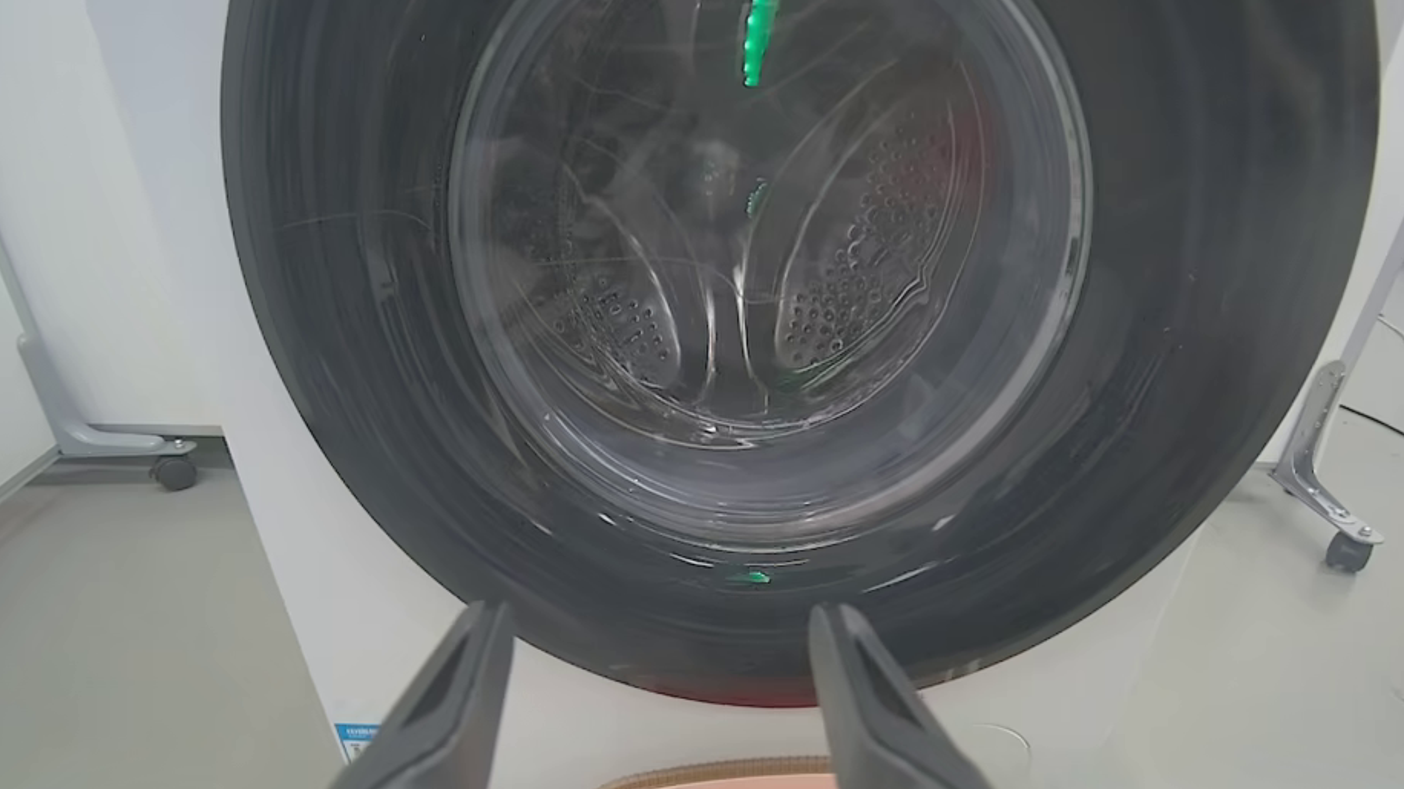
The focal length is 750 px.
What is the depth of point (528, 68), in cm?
33.2
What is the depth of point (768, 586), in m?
0.417
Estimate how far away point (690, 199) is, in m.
0.387
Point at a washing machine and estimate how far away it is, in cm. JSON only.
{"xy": [761, 290], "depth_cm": 41.3}
